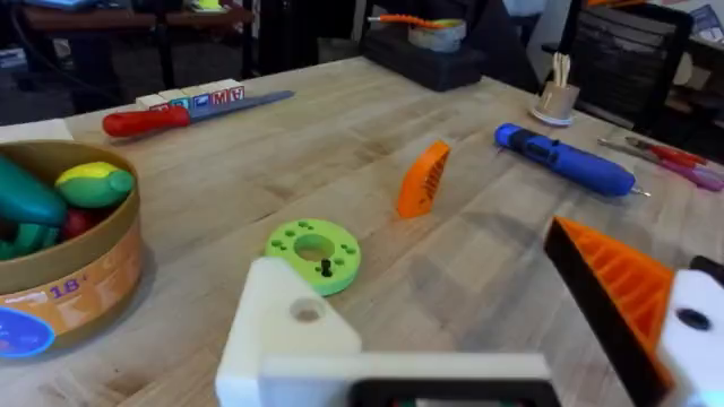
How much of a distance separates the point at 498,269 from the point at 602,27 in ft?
4.927

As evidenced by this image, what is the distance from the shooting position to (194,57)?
3.132 meters

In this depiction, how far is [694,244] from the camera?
0.527 metres

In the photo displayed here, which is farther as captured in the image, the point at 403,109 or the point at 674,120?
the point at 674,120

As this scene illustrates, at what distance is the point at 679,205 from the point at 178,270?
0.679 metres

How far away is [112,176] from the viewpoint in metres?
0.278

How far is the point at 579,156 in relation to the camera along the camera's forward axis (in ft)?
1.934

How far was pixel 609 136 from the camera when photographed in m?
0.782

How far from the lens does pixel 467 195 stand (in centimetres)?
53.5

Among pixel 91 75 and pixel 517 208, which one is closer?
pixel 517 208

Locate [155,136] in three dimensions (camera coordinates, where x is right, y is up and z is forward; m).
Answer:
(-0.262, 0.092, 0.530)

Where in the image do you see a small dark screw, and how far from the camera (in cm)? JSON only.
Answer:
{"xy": [326, 268], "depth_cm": 35.7}

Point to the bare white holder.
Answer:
[284, 329]

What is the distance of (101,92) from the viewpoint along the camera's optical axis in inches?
53.36

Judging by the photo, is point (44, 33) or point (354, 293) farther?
point (44, 33)

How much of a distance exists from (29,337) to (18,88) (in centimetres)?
279.4

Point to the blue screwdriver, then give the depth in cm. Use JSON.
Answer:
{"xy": [566, 161], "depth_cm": 59.5}

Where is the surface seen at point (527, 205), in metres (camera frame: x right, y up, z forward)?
(0.221, 0.003, 0.538)

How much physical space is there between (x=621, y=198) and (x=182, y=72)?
9.604 feet

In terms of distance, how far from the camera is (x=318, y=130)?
0.617 meters
